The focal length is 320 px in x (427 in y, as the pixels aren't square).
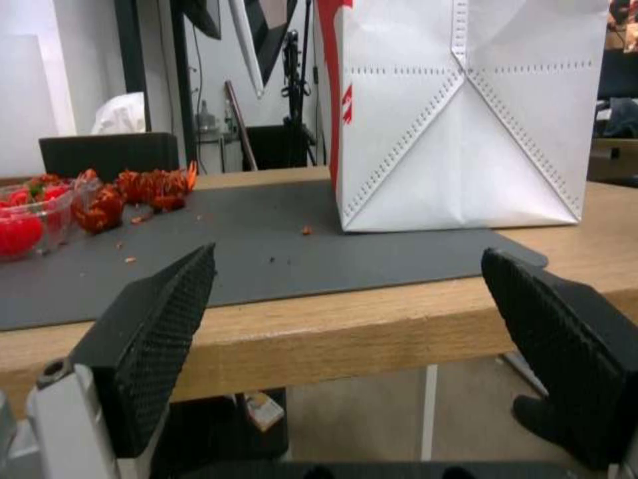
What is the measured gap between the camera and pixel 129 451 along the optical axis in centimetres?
7.1

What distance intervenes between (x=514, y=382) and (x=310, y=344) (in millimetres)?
1629

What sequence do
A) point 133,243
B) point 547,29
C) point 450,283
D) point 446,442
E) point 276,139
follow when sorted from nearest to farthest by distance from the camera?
point 450,283 → point 547,29 → point 133,243 → point 446,442 → point 276,139

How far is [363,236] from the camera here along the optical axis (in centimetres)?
26.6

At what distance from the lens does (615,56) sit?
110.3 centimetres

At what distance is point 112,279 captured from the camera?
21.9 cm

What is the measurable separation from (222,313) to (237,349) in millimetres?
28

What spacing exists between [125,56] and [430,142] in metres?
0.867

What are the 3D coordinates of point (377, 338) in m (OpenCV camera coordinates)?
(0.028, 0.035, 0.156)

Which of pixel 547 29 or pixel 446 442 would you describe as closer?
pixel 547 29

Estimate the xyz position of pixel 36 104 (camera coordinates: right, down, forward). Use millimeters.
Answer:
(-590, -214, 667)

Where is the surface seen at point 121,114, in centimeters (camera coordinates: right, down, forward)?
(-42.3, -20.3, 68.6)

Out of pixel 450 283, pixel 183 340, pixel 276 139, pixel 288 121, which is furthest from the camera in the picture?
pixel 276 139

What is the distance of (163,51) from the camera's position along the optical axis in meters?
1.071

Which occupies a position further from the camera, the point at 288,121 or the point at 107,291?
the point at 288,121

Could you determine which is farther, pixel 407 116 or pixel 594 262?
pixel 407 116

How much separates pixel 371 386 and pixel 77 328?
1.404 metres

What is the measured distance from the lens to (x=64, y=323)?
0.171m

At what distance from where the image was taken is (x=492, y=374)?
4.894 feet

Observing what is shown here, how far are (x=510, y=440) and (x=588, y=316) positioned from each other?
1380 millimetres

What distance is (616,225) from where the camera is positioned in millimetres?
265

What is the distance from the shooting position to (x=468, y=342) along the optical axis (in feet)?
0.531

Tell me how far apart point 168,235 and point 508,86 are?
1.012ft
